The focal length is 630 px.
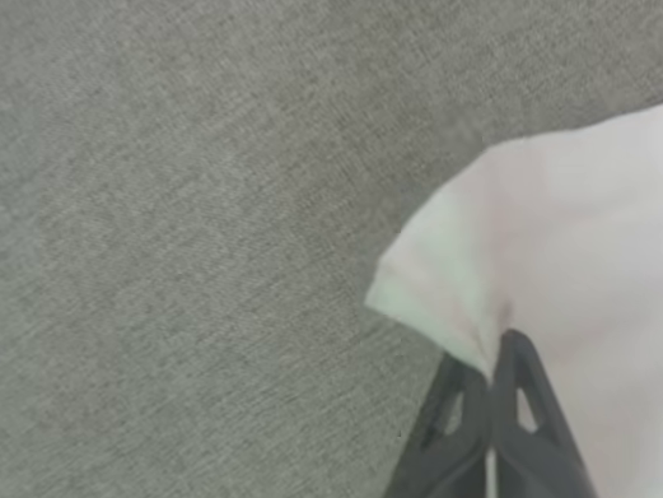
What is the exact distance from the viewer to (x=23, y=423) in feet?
0.605

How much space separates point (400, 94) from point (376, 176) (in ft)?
0.070

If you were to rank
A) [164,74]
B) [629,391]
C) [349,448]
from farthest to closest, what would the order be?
[164,74]
[349,448]
[629,391]

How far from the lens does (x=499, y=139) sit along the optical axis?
6.03 inches

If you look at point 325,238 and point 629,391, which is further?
point 325,238

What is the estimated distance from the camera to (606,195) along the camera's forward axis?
0.468 ft

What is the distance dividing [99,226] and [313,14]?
7.7 centimetres

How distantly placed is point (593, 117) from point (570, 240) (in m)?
0.031

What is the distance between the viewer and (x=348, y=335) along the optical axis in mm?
161

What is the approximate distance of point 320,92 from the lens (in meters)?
0.168

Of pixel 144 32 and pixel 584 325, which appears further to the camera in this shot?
pixel 144 32

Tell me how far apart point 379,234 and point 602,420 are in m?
0.072

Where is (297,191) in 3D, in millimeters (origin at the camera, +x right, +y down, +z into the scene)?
(-8, -14, 167)

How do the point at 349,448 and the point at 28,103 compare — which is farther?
the point at 28,103

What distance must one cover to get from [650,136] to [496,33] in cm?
4.7

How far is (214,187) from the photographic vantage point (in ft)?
0.571

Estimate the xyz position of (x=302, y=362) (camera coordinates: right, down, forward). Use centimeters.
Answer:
(-0.7, 2.8, 16.4)

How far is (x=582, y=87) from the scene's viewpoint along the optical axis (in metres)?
0.148

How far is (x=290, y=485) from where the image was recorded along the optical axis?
0.534 ft

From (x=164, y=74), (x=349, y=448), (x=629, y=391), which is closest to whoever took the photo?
(x=629, y=391)

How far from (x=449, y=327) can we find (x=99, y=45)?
13.2cm

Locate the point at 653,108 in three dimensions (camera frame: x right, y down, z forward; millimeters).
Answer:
(77, -36, 141)

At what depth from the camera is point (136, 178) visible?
0.181 meters
